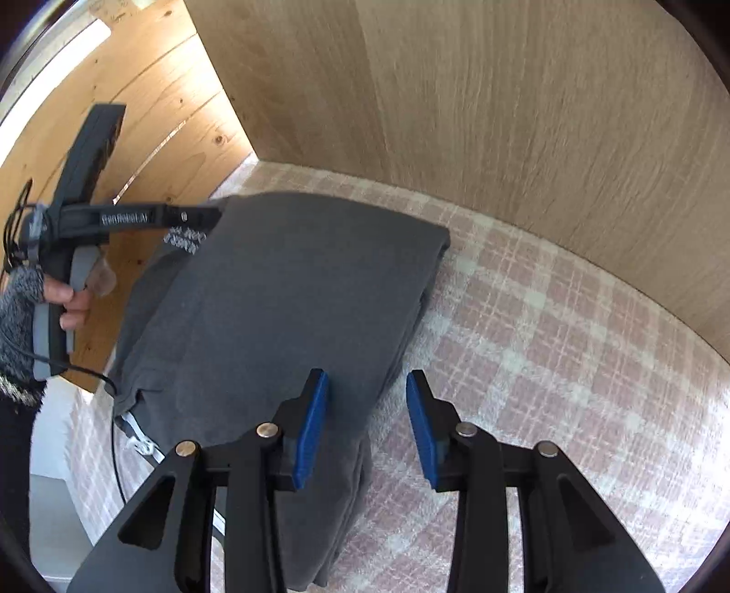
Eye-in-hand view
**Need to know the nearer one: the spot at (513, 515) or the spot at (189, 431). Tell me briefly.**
The spot at (513, 515) is nearer the lens.

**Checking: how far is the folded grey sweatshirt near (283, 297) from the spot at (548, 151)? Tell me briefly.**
That's roughly 6.9 inches.

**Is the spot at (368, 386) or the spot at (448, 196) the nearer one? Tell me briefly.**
Should be the spot at (368, 386).

